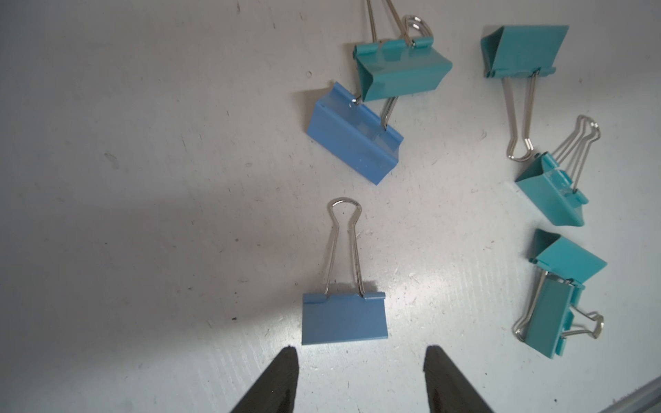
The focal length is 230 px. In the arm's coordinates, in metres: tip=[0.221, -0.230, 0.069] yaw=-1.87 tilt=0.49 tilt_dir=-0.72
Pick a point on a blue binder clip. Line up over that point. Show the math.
Blue binder clip: at (341, 317)
Going straight down, the gripper lands at: (333, 308)
Offset right in the image ~ 0.005 m
Offset up in the image ~ -0.005 m
Image right, in the arm's axes = (cos(yaw), sin(yaw)) = (cos(-1.87), sin(-1.87)) = (-0.295, -0.956)
Image up, in the arm's axes = (-sin(yaw), cos(yaw)) = (0.956, -0.295)
Move = offset right * image right + offset up * image up = 0.005 * (-0.295, -0.956) + (-0.005) * (0.956, -0.295) = (-0.006, -0.003) m
Goal = tip + move = (0.221, -0.230) + (-0.006, -0.003) = (0.215, -0.233) m
Length of the move = sqrt((-0.006)**2 + (-0.003)**2) = 0.007 m
Lined up already (within 0.02 m)? 0.007 < 0.02, so yes
